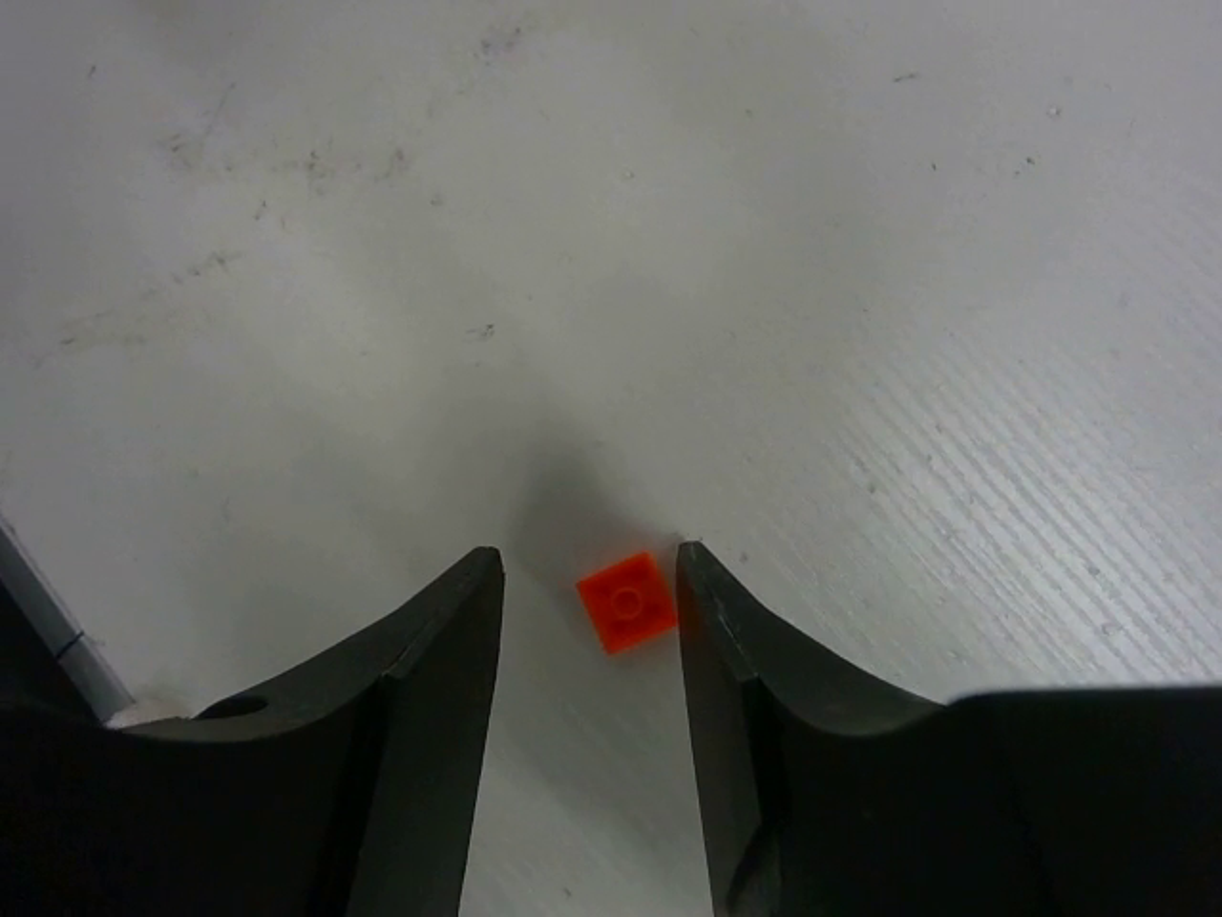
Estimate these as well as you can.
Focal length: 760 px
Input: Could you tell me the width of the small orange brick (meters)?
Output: 0.017
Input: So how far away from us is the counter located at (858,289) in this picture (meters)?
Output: 0.150
